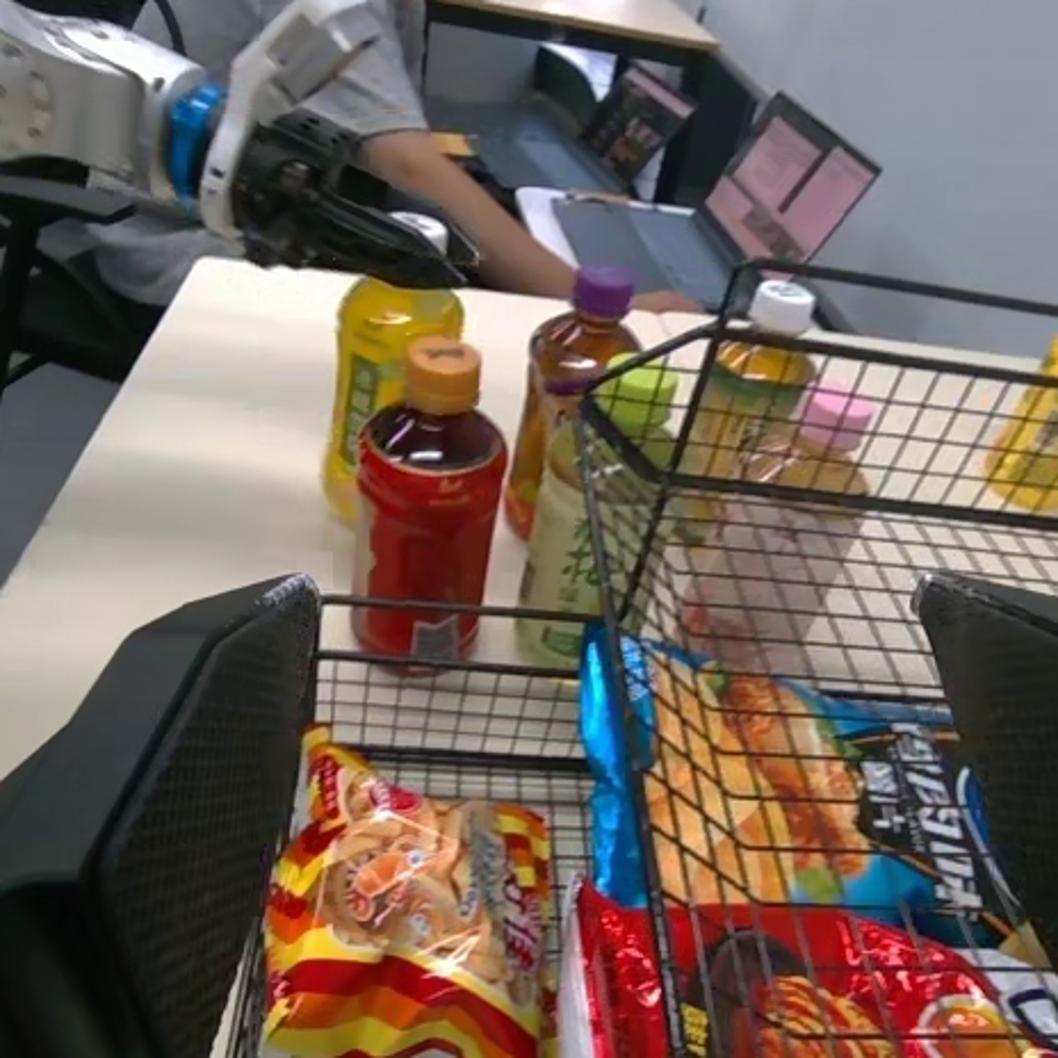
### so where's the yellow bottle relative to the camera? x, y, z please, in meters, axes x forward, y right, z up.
(0.607, 0.331, 0.041)

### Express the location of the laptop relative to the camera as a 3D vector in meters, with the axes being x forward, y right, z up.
(1.159, 0.312, 0.444)

